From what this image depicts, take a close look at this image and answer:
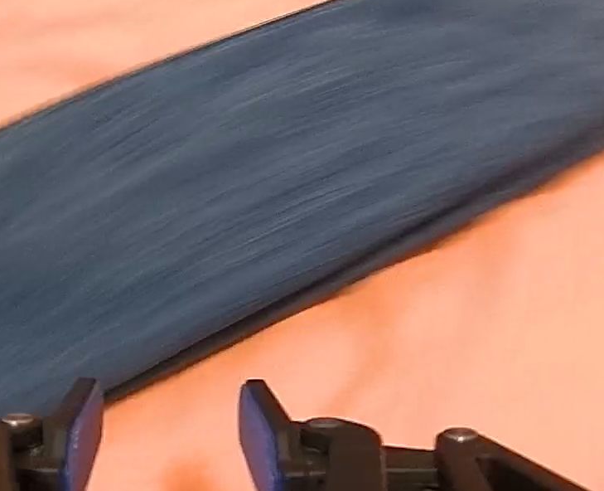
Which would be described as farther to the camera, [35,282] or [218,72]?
[218,72]

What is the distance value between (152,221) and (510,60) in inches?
8.30

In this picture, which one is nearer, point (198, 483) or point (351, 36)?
point (198, 483)

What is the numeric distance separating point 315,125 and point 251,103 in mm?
44

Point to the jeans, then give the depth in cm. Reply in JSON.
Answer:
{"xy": [181, 177], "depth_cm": 30.5}

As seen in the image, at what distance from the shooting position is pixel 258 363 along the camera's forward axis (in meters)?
0.24

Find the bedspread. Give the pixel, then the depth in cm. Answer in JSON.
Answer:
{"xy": [553, 351], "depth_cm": 21.7}

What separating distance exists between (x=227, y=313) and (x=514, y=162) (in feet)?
0.47

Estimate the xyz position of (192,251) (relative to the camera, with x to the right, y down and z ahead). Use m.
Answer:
(-0.049, 0.003, 0.273)

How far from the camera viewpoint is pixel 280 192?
28.6 cm

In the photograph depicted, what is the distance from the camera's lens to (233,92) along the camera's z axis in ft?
1.11

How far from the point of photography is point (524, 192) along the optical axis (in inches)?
10.33

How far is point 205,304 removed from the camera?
0.25m

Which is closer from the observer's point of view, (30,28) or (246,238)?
(246,238)

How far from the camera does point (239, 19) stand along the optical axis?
39.2 centimetres

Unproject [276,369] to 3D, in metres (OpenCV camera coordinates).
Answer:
(-0.009, 0.048, 0.235)

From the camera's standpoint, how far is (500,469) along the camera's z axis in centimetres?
8.2

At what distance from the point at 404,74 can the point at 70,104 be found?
0.21m

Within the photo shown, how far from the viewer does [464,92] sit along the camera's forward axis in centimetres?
30.6
